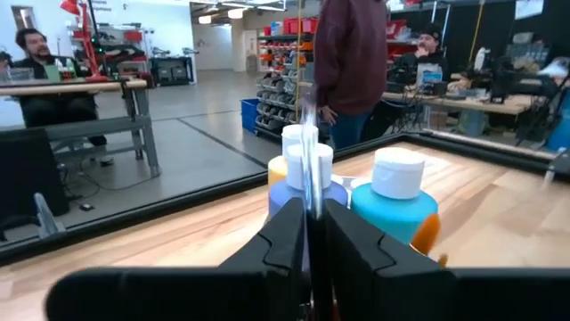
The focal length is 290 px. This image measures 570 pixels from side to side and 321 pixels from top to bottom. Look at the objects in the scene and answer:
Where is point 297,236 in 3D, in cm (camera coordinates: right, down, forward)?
(0.3, 1.9, 7.5)

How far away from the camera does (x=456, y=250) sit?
13.57 inches

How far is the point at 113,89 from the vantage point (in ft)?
7.37

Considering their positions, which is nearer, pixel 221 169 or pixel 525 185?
pixel 525 185

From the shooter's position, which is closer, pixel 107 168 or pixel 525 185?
pixel 525 185

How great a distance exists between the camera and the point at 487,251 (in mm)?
341

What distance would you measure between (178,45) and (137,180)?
3.53 m

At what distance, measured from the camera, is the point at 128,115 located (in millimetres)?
2485

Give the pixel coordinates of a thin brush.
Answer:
(310,152)

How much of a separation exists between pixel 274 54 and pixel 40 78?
7.135 feet

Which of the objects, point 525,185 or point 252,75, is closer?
point 525,185

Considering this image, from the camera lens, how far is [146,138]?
2.60m

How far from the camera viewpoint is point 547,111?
1.81 meters

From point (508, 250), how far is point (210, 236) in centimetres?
36.6

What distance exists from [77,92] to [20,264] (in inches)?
97.12

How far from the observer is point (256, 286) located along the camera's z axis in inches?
1.36

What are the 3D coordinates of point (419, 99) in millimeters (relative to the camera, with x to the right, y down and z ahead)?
(932, -448, 2017)

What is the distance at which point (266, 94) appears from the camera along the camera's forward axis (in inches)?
140.45
